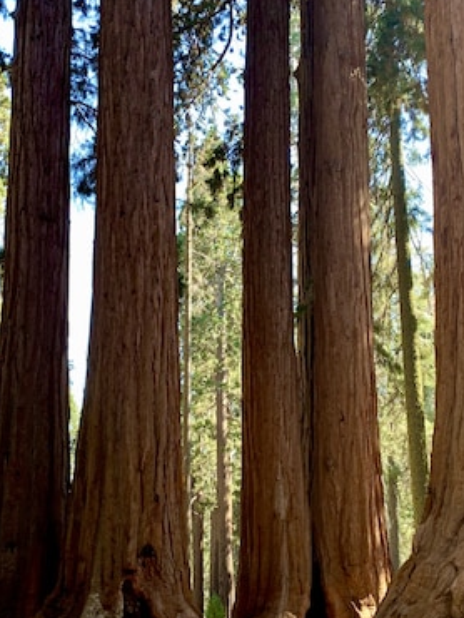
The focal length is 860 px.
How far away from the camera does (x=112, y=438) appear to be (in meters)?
7.67

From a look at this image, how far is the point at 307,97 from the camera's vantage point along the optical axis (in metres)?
11.5

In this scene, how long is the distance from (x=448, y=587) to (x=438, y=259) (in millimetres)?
1836

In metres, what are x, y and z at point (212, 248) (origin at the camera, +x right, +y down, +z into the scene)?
(-0.72, -2.24, 31.58)

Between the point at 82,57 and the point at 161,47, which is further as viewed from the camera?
the point at 82,57

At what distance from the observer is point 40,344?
915 cm

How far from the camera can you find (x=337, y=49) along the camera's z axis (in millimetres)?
11228

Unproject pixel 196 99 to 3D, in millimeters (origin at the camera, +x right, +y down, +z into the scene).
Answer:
(-651, -3765, 15494)

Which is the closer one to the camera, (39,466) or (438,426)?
(438,426)

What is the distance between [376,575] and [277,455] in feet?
5.63

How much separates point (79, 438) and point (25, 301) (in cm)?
206

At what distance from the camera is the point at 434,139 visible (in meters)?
5.21

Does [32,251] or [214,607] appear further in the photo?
[214,607]

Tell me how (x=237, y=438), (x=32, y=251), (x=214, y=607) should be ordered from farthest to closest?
(x=237, y=438) → (x=214, y=607) → (x=32, y=251)

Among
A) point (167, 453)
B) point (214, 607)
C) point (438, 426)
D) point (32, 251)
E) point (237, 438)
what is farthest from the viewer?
point (237, 438)

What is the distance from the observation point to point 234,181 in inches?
563

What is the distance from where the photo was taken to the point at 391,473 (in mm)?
27124

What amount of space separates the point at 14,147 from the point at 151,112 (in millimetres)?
2157

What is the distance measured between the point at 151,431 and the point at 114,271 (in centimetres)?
156

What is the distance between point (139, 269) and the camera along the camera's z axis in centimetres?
805

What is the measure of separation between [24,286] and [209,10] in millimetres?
7127

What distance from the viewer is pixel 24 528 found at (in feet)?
27.9

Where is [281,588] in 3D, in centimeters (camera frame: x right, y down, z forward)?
(54, 307, 933)
